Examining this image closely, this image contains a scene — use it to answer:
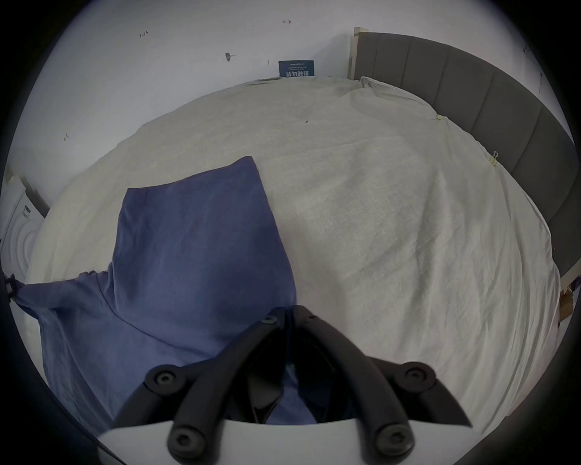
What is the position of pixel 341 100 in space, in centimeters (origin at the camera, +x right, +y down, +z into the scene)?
(12.3, -32.1, 32.5)

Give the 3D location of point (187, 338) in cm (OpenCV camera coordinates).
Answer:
(-8.2, 8.4, 10.4)

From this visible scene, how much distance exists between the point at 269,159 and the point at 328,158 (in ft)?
0.238

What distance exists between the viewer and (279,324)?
0.269ft

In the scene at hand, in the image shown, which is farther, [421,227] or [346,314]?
[421,227]

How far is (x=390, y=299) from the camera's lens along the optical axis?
115mm

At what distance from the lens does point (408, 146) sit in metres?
0.219

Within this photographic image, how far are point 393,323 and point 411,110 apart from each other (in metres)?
0.523

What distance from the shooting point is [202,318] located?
11.3 centimetres

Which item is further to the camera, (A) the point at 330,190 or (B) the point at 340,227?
(A) the point at 330,190

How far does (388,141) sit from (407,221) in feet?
0.521

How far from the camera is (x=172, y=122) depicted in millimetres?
358

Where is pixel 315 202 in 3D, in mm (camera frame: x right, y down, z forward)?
(23, -29, 162)

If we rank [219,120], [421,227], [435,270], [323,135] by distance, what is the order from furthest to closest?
[219,120] → [323,135] → [421,227] → [435,270]

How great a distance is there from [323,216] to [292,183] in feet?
0.168

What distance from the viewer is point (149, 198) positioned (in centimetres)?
17.3

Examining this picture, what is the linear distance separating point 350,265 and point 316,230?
41 millimetres

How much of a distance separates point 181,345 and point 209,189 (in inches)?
6.17

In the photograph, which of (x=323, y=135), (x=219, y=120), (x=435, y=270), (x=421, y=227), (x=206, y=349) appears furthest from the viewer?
(x=219, y=120)

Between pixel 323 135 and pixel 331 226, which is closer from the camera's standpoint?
pixel 331 226

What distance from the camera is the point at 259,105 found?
1.043ft

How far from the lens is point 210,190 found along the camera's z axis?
6.78 inches

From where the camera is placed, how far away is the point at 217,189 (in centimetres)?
17.2
